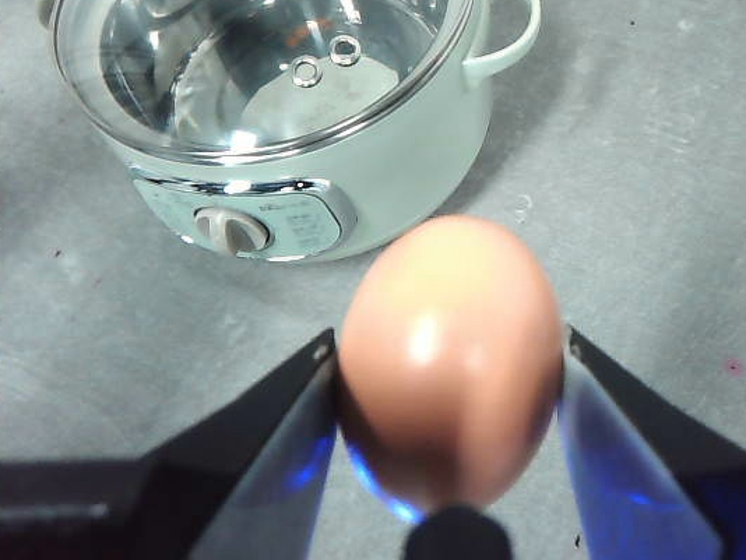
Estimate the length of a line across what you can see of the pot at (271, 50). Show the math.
Physical span: about 23.7 cm
Opposite edges: (62, 75), (493, 75)
Apparent span = 493 - 62 = 431 px
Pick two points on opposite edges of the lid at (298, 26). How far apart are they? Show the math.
Physical span: about 23.5 cm
Opposite edges: (55, 26), (463, 26)
Apparent span = 463 - 55 = 408 px
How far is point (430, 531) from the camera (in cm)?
7.1
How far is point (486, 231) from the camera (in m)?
0.119
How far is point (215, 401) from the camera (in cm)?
38.8
